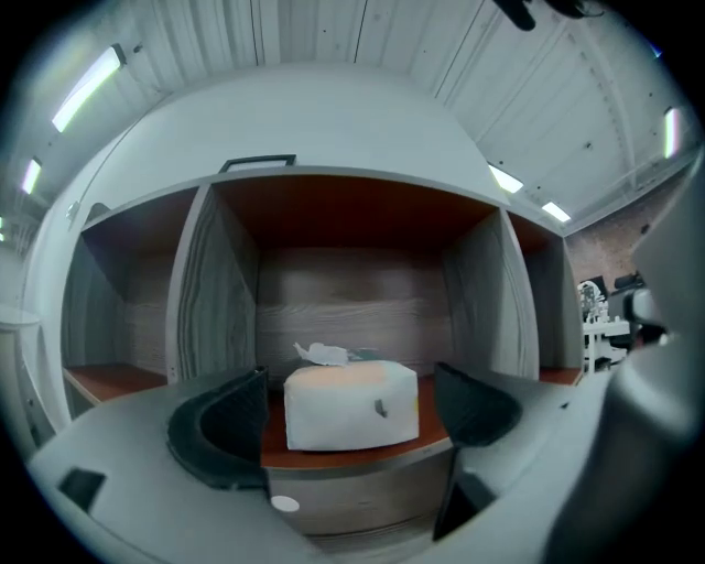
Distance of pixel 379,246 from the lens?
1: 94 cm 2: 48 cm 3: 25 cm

3

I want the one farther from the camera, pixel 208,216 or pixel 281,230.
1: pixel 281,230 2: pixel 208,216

1

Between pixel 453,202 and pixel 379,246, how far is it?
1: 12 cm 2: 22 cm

1

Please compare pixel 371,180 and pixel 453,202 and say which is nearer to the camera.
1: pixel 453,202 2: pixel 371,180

2

